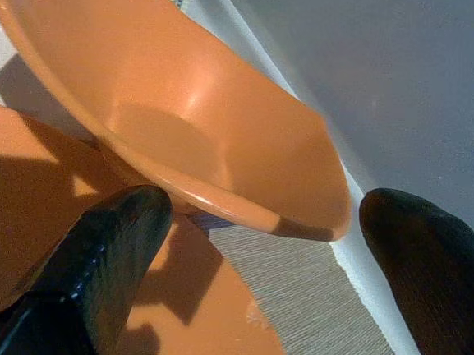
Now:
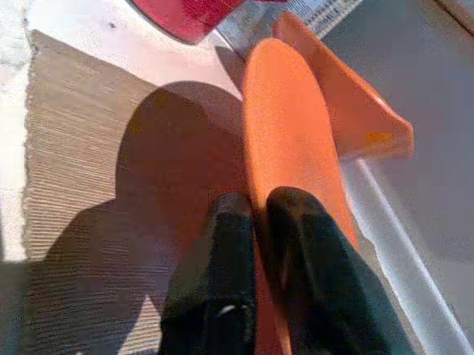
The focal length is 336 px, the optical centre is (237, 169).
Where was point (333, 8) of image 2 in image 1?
out of view
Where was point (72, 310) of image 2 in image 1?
out of view
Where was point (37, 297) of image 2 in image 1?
out of view
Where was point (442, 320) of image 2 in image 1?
hidden
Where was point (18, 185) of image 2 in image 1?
out of view
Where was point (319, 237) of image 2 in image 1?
on the gripper
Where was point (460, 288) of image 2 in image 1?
hidden
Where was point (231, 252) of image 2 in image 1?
on the gripper
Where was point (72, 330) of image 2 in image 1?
out of view
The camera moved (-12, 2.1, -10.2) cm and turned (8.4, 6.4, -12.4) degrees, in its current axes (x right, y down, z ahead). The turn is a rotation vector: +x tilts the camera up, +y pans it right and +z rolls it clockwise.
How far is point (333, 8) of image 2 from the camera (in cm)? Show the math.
Same point in image 1: out of view, so can't triangulate
Depth ≈ 36.2 cm
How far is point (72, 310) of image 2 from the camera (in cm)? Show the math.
Same point in image 1: out of view, so can't triangulate
Depth ≈ 11.1 cm
